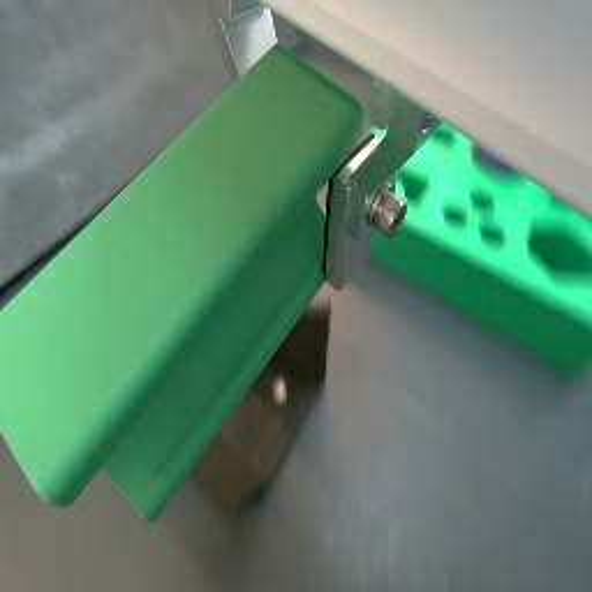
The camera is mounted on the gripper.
Measure how much further back the surface at column 544, row 311 is relative to the surface at column 28, row 563. Measure in inches. Measured from the camera, the surface at column 544, row 311 sits behind the surface at column 28, row 563 by 1.7 inches.
Measure how much further back the surface at column 292, row 357 is relative to the surface at column 107, row 220. Measure in inches. Measured from the camera, the surface at column 292, row 357 sits behind the surface at column 107, row 220 by 7.2 inches.
Measure how much further back the surface at column 502, row 262 is relative to the surface at column 505, row 523. Measure in inches. Measured from the camera, the surface at column 502, row 262 sits behind the surface at column 505, row 523 by 1.9 inches.
Find the distance between the surface at column 142, row 28 and the surface at column 107, row 220. Measure in inches. The estimated distance from the surface at column 107, row 220 to the surface at column 142, row 28 is 17.1 inches.
